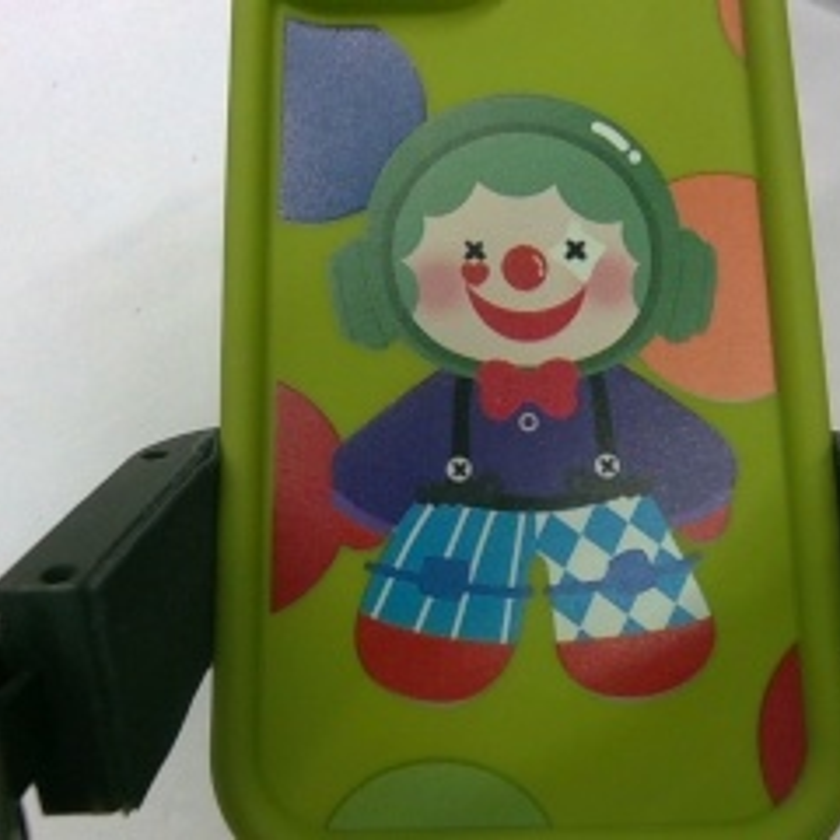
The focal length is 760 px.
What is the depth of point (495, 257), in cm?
8.9
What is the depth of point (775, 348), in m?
0.088
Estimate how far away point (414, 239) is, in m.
0.090
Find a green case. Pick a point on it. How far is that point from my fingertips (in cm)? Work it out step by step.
Where the fingertips would meet: pixel (523, 471), depth ≈ 11.4 cm
Green case: pixel (533, 645), depth ≈ 8.3 cm
Forward = object depth − fingertip depth = 8.3 − 11.4 = -3.1 cm
Right of the fingertips ≈ -0.1 cm
Down from the fingertips ≈ 1.7 cm
Total distance = √(forward² + right² + down²) = √((-3.1)² + (-0.1)² + 1.7²) = 3.5 cm
